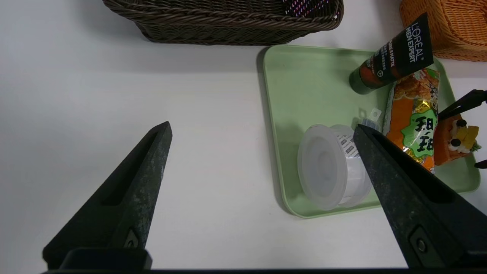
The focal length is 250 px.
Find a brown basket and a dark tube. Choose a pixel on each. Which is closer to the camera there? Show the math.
Brown basket: at (210, 22), depth ~ 27.6 cm
Dark tube: at (405, 55), depth ~ 33.2 cm
Comparison: 27.6 < 33.2
Answer: brown basket
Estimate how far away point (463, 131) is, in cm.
39.2
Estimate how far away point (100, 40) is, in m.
0.34
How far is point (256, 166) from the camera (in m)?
0.35
